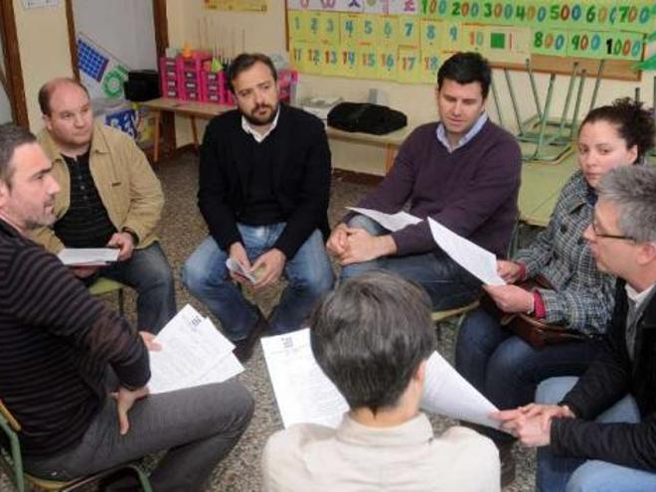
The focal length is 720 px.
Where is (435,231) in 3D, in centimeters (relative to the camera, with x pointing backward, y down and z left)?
(-214, -4, -32)

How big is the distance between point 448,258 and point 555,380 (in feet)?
2.04

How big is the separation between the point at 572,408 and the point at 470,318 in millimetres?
579

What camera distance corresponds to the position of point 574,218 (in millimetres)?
2155

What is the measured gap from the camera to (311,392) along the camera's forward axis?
1738 millimetres

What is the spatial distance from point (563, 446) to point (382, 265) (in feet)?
3.42

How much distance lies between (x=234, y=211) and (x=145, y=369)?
1294mm

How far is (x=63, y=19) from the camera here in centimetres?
444

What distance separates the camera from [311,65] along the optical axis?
4.84 m

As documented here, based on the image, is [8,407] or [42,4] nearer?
[8,407]

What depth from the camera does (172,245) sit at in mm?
3989

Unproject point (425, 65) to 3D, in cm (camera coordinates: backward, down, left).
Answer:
(-440, -110, -60)

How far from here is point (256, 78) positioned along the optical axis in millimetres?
2673

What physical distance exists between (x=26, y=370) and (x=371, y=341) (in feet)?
2.95

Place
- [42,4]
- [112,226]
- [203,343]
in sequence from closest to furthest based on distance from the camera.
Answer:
[203,343], [112,226], [42,4]

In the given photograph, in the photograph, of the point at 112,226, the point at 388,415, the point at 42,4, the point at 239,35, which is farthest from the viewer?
the point at 239,35

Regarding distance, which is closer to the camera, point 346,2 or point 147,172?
point 147,172

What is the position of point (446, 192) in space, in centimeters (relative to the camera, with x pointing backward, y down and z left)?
(-259, -19, -43)

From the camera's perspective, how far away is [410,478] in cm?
102

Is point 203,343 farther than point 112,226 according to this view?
No

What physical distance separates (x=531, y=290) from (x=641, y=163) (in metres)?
0.47

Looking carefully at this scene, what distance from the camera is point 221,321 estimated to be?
287 centimetres

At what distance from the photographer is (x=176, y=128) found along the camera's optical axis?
215 inches
